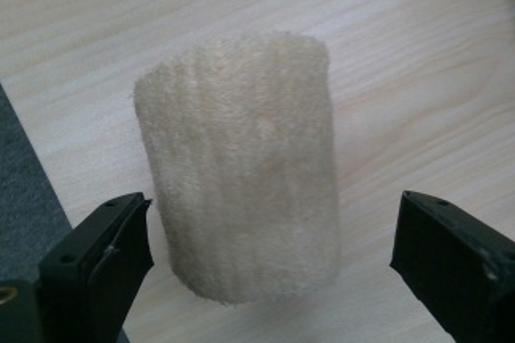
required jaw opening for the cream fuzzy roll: 2 inches
